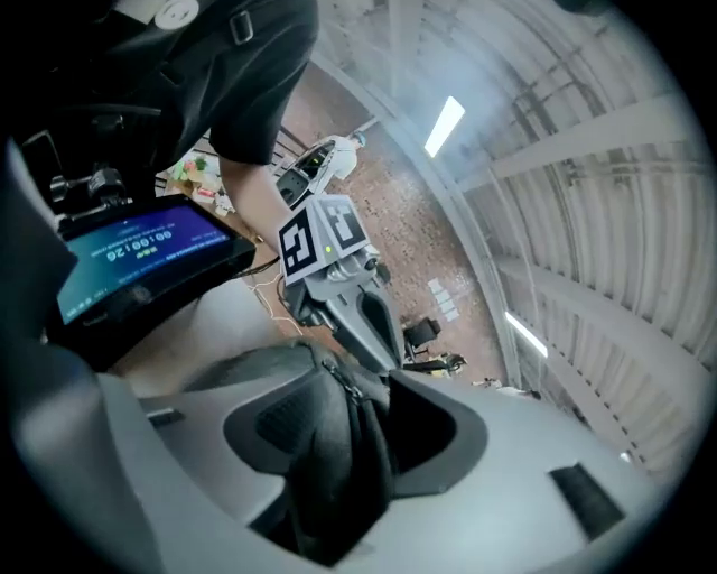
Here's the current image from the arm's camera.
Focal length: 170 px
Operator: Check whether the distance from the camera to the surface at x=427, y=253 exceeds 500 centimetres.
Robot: Nope
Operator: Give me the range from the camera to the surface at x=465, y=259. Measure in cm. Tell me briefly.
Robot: I'd estimate 314 centimetres.
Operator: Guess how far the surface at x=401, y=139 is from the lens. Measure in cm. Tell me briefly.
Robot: The surface at x=401, y=139 sits about 253 centimetres away.
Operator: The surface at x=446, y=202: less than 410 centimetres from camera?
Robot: Yep
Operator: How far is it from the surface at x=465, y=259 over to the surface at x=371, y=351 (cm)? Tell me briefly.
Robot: I get 377 centimetres.
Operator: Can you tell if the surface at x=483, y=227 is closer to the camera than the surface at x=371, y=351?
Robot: Nope
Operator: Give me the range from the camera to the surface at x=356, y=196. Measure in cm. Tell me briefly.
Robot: That's 308 centimetres.
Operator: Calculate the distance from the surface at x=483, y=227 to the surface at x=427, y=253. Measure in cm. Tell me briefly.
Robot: It's about 126 centimetres.
